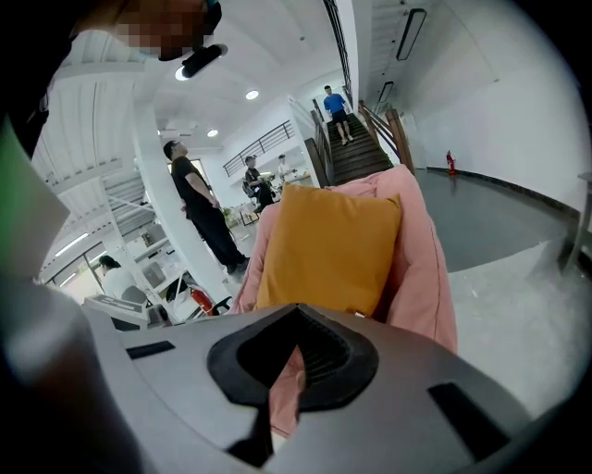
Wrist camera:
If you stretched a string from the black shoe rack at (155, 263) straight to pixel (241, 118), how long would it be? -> Not in the image.
what depth is pixel (324, 236) at -> 0.35 m.
Which is the more distant of pixel (413, 325) and pixel (281, 144)? -> Pixel (281, 144).
I'd like to know which is nearer the camera: the dark staircase or pixel (373, 194). -> Pixel (373, 194).
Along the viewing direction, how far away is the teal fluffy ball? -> Can't see any teal fluffy ball.
